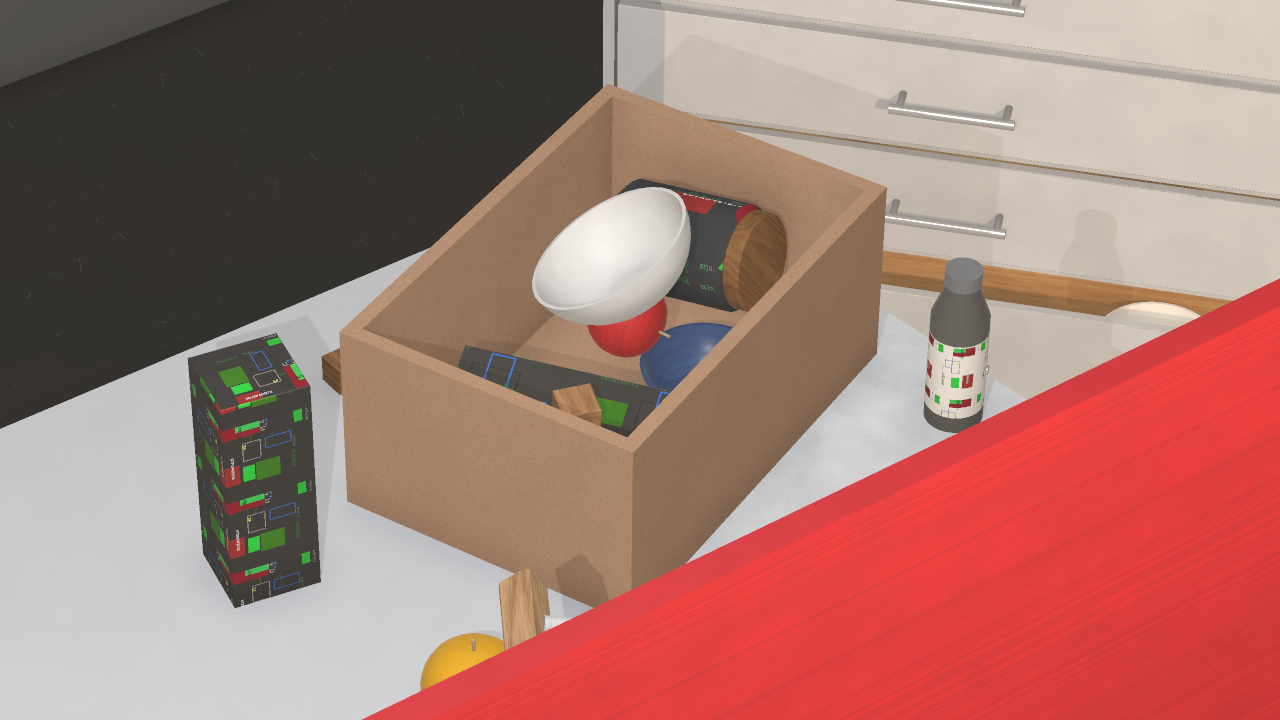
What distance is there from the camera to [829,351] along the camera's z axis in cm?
321.1

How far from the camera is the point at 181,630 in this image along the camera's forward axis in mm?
3043

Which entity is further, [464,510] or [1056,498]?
[464,510]

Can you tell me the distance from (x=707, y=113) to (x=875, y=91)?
0.614 ft

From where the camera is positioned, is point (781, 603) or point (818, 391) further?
point (818, 391)

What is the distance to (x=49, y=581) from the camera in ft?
10.115

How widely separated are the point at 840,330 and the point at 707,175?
175 mm

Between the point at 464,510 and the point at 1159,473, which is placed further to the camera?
the point at 464,510

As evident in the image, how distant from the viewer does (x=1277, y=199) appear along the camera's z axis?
4.415m

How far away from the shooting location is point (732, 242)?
125.82 inches

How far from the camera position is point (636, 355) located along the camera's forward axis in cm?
322.9

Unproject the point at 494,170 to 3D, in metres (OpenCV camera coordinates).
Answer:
(-0.178, -0.231, 4.950)

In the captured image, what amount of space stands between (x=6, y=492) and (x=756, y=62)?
4.295 ft

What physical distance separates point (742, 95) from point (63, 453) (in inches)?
49.66

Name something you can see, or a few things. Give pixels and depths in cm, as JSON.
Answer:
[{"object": "bowl", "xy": [615, 258], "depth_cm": 322.2}]

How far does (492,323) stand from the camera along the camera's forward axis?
3240mm

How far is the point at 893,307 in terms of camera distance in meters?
4.334

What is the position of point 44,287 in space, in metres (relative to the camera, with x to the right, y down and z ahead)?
(-0.700, -0.085, 4.764)
